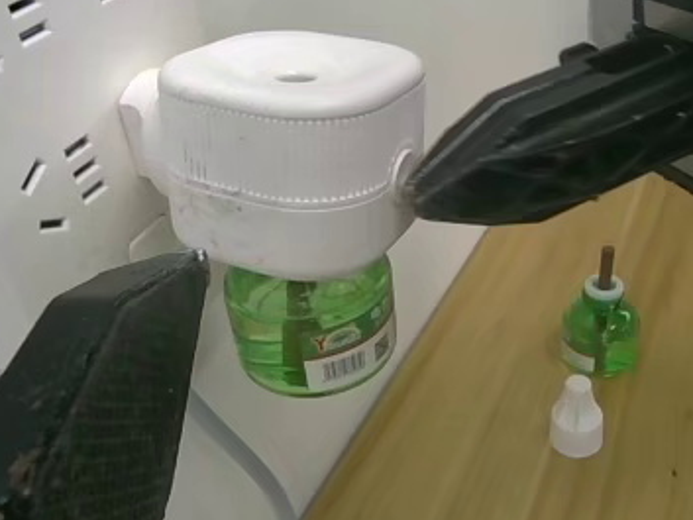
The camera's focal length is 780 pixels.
<question>What's the length of the vector from the green bottle at (311,322) to the small white cap at (574,418) in cm?</question>
<answer>22.5 centimetres</answer>
<question>What's the length of the vector from the liquid bottle at (599,326) to point (423,189) in cm?</question>
<answer>27.5 centimetres</answer>
<question>What's the length of the vector from point (678,311) to point (474,146) in cm?</question>
<answer>32.4 centimetres</answer>
<question>What's the length of the vector from point (152,185) to point (87,348) in cm?</question>
<answer>13.6 centimetres</answer>
<question>What's the length of the vector from point (303,195) to point (256,261) in cm?</question>
<answer>2.2 centimetres</answer>
<question>Depth-wise, the liquid bottle at (599,326) or the green bottle at (311,322): which comes first?</question>
<answer>the green bottle</answer>
